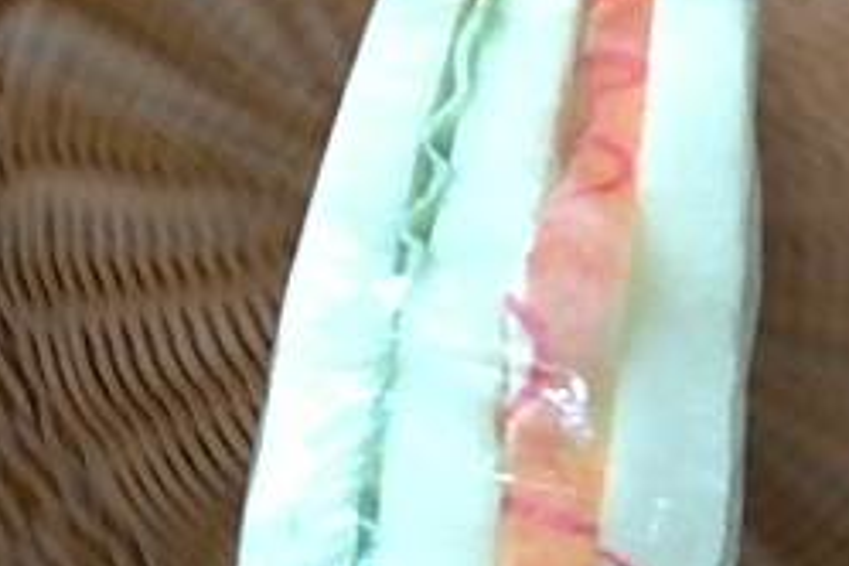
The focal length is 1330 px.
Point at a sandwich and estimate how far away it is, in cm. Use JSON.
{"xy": [496, 472], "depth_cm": 13.2}
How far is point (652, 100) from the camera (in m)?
0.151
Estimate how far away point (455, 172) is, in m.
0.147
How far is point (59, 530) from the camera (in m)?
0.278
